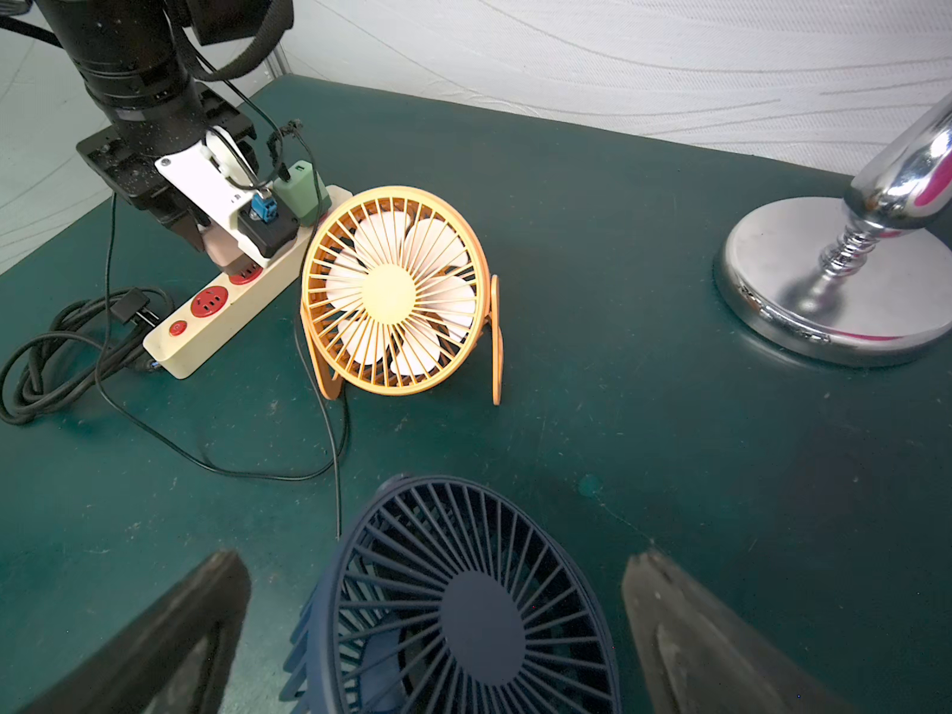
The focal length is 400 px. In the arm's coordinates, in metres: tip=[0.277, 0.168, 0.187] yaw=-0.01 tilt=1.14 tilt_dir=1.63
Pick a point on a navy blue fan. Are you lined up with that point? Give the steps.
Navy blue fan: at (462, 605)
Where the gripper would land if lowered straight down: (456, 622)
Gap right in the picture ≈ 0.003 m
Gap up in the picture ≈ 0.006 m
Picture right, in the arm's axes = (cos(yaw), sin(yaw)) = (cos(-0.01), sin(-0.01)) = (1.000, -0.010)
Picture up, in the arm's axes = (-sin(yaw), cos(yaw)) = (0.010, 1.000)
Move = gap right × picture right + gap up × picture up = 0.003 × (1.000, -0.010) + 0.006 × (0.010, 1.000) = (0.003, 0.006) m
New position = tip + move = (0.277, 0.168) + (0.003, 0.006) = (0.280, 0.174) m
Distance to move = √(0.003² + 0.006²) = 0.007 m
Lined up (within 0.02 m)? 0.007 < 0.02, so yes
